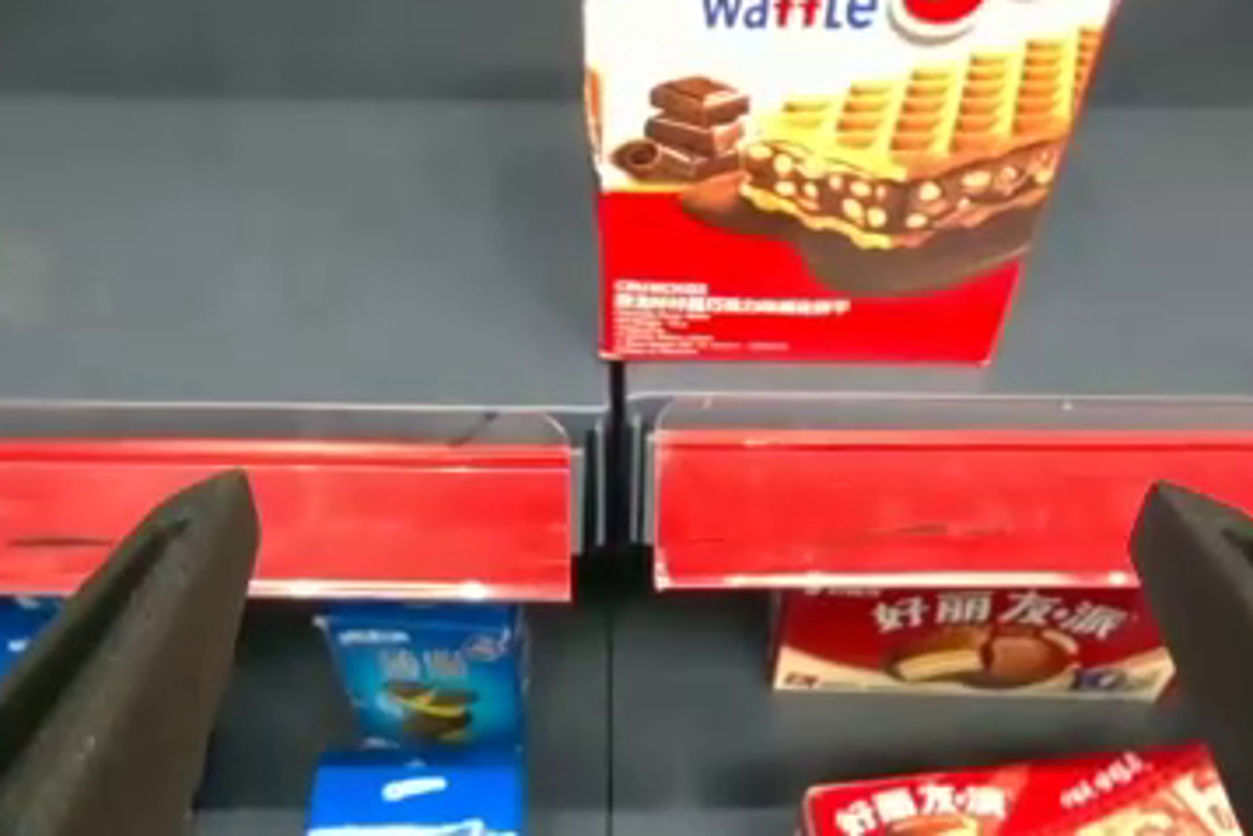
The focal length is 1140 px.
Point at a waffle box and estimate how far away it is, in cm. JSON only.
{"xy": [841, 61], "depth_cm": 21.6}
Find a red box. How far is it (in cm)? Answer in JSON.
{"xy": [1041, 641], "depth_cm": 64.2}
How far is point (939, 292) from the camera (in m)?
0.26
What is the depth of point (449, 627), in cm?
55.6
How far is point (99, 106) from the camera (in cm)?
36.4
